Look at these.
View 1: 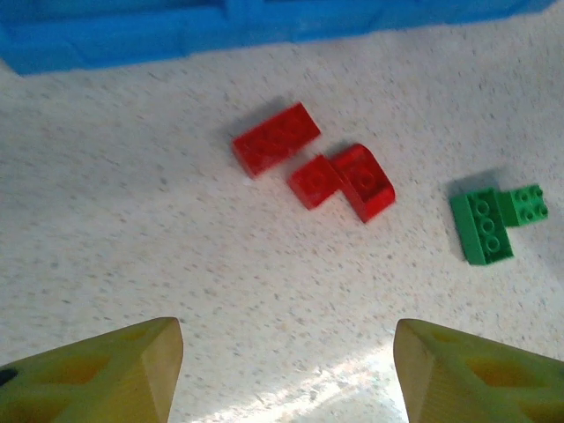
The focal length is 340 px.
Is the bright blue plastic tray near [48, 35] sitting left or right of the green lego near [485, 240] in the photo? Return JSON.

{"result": "left"}

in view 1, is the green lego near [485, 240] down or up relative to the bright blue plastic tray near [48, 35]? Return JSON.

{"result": "down"}

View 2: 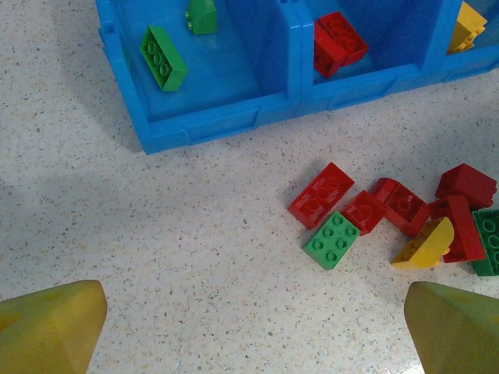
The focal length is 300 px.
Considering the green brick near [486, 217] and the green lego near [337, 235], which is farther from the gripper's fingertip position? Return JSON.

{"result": "green brick"}

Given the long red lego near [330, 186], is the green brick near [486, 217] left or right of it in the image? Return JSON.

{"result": "right"}

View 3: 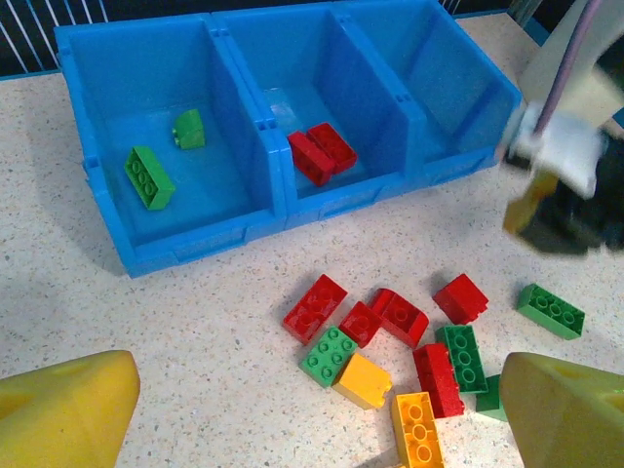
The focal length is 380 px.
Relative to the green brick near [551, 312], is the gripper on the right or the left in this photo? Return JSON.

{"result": "left"}

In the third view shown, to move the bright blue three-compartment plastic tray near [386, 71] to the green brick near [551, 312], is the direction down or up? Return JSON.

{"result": "down"}

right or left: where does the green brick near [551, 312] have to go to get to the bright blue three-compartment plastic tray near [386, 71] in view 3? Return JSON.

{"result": "left"}

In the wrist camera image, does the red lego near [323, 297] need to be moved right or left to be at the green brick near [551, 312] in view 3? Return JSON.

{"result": "right"}

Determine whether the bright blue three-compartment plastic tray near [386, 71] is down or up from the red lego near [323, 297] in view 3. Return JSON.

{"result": "up"}

